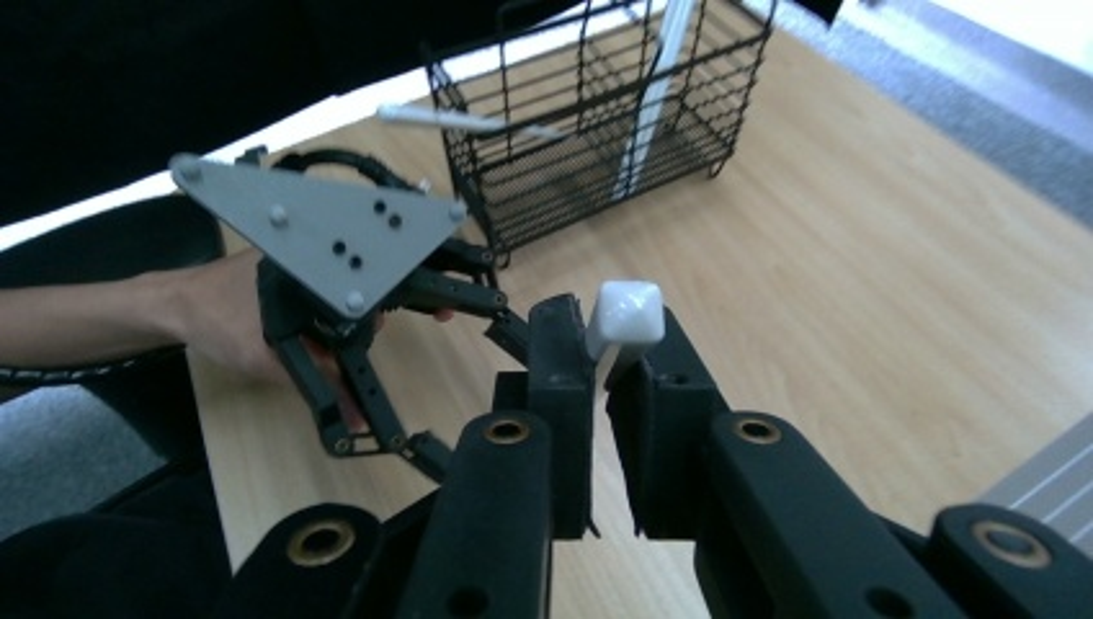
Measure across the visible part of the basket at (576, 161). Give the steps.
True size: about 22.1 cm
Edges: (446, 153), (768, 29)
Apparent size = sqrt((768 - 446)^2 + (153 - 29)^2) = 345 px
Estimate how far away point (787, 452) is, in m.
0.067
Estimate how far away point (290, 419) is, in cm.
35.0
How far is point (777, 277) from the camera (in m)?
0.391
